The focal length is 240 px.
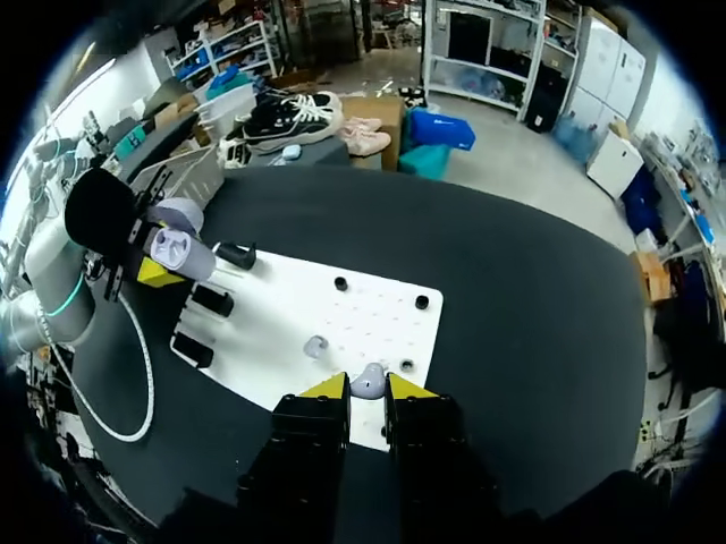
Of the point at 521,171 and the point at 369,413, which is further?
the point at 521,171

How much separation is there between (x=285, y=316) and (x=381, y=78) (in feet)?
12.443

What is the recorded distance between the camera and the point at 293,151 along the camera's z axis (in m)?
0.563

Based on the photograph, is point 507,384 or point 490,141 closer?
point 507,384

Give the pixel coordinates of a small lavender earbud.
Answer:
[365, 382]

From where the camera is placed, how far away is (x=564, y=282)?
0.228 meters

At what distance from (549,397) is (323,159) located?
2.221 feet

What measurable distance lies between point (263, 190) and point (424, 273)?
0.917 ft

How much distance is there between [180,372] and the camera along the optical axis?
0.215 m

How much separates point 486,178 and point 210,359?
5.739 ft

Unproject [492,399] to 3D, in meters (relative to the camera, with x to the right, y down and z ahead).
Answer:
(0.117, 0.108, 0.184)

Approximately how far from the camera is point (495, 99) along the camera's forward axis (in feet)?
5.963

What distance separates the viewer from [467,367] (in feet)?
0.659

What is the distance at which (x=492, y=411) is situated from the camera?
179 mm

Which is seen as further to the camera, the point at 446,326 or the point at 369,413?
the point at 446,326

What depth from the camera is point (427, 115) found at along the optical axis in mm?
1024

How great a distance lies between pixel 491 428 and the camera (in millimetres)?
172

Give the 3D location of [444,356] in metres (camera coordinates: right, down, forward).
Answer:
(0.071, 0.067, 0.208)
